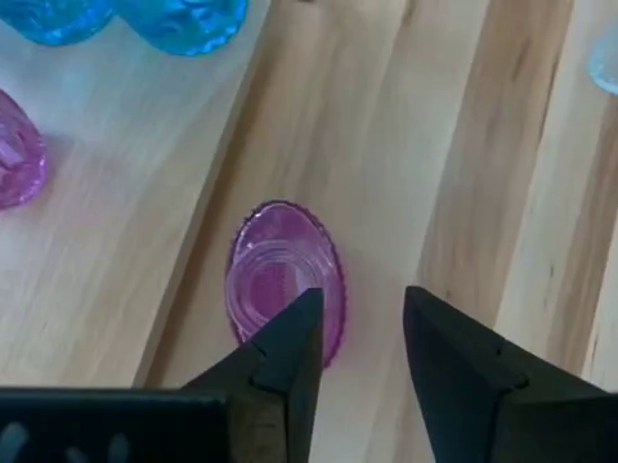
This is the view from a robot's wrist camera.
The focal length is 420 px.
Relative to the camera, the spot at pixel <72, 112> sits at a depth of 20.2cm.
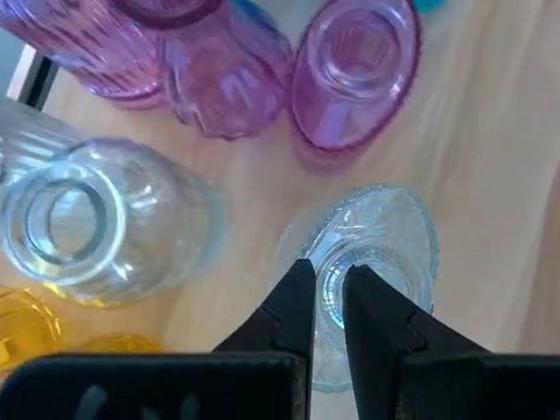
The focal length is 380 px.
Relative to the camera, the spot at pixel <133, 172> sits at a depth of 12.6cm.
